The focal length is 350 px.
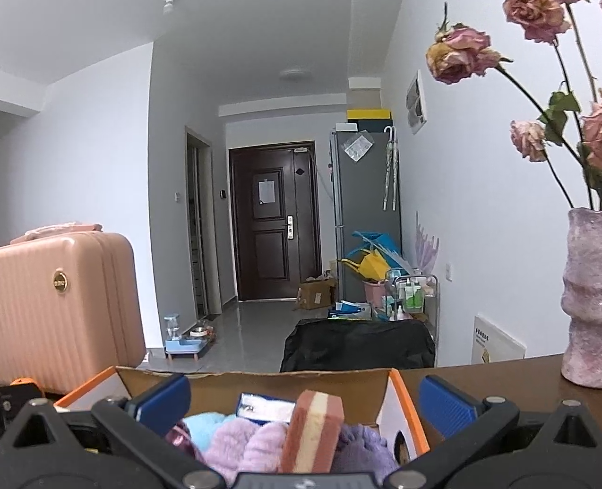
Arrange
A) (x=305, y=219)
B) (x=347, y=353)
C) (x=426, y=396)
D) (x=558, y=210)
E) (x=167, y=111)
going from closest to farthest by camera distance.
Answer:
(x=426, y=396) < (x=558, y=210) < (x=347, y=353) < (x=167, y=111) < (x=305, y=219)

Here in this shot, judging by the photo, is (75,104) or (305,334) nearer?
(305,334)

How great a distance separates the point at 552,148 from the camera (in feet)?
2.33

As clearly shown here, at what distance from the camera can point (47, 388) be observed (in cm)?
38.7

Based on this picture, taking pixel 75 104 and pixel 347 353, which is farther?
pixel 75 104

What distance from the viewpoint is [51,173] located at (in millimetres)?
2594

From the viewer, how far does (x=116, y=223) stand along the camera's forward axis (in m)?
2.57

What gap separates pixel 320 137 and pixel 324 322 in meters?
3.74

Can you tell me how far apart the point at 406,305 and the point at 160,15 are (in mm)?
2655

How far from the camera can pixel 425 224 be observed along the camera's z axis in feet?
6.83

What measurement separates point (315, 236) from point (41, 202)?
3.30 metres

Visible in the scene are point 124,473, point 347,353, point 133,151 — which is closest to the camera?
point 124,473

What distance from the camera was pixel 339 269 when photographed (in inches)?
117.68

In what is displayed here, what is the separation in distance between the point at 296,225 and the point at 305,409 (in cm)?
446.1

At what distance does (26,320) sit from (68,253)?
0.441 feet

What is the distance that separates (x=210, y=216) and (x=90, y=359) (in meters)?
3.63

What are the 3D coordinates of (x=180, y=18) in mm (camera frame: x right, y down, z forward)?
(-918, -1791, 2208)

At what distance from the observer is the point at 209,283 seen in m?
3.85

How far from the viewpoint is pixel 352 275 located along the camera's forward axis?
287.9 centimetres

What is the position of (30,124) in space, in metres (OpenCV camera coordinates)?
(-2.684, -1.330, 2.598)

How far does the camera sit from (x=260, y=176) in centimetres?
464.2

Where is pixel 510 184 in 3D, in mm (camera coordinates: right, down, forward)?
(666, -215, 981)

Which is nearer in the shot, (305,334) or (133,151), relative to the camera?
(305,334)
